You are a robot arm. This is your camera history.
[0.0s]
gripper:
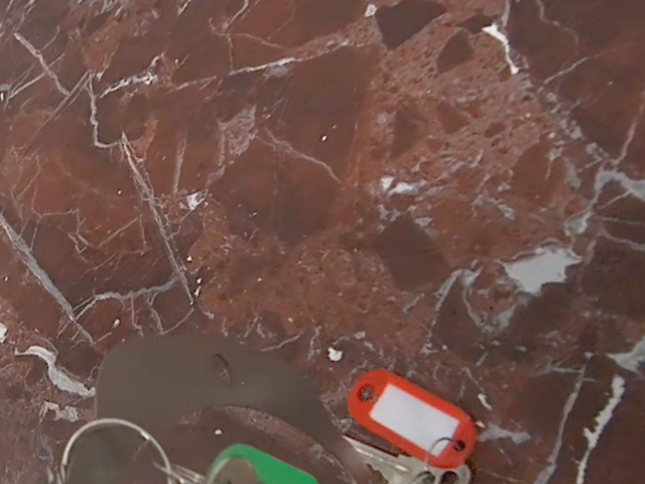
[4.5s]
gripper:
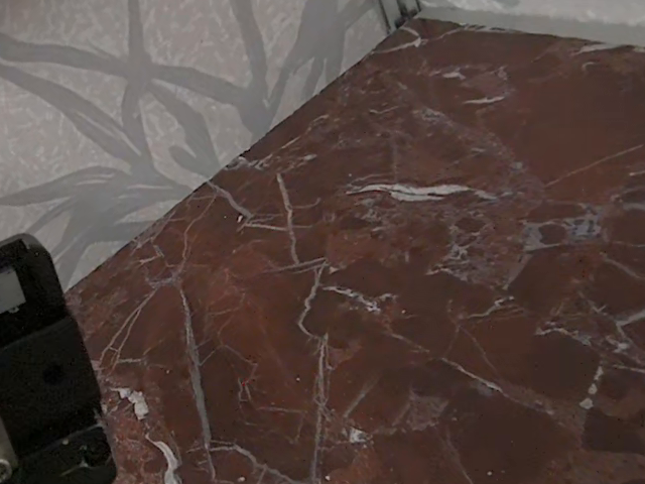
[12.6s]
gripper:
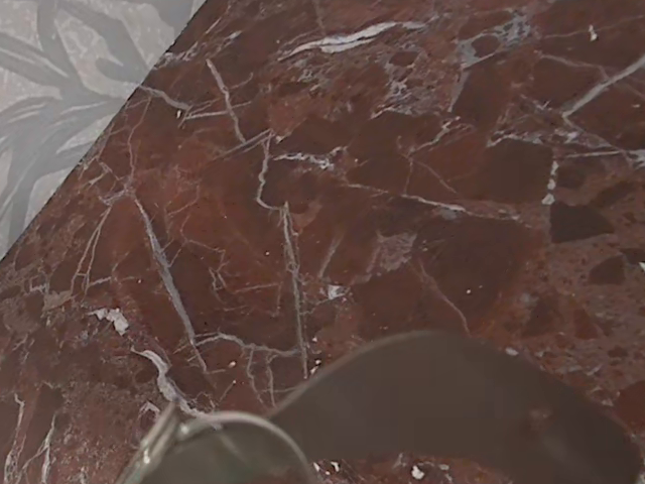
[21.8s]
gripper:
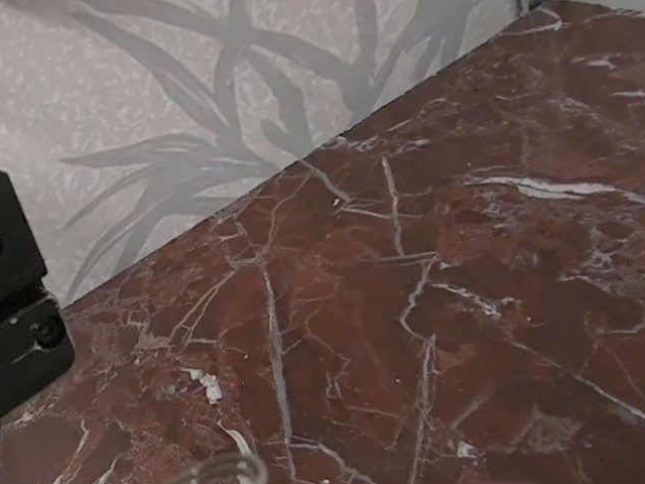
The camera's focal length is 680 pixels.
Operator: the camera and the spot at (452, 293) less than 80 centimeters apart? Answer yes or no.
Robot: Yes.
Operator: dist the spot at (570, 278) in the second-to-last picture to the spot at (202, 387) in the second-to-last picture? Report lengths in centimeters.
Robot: About 21.6 centimeters.
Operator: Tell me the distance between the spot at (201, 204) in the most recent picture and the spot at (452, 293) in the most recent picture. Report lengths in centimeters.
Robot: About 35.3 centimeters.
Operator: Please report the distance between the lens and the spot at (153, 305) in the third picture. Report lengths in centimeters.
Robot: About 53.8 centimeters.
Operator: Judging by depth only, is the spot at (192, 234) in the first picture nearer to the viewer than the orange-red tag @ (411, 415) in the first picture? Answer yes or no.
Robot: No.
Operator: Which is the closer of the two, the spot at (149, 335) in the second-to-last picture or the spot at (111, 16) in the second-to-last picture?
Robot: The spot at (149, 335) in the second-to-last picture.
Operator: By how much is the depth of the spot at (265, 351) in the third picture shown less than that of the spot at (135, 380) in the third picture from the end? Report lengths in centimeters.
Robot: 11.1 centimeters.
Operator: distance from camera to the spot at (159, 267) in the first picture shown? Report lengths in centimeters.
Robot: About 38.1 centimeters.
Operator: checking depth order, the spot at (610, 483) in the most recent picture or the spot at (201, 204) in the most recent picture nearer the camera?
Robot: The spot at (610, 483) in the most recent picture.
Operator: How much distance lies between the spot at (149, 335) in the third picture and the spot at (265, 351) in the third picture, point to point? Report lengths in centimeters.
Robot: About 10.7 centimeters.
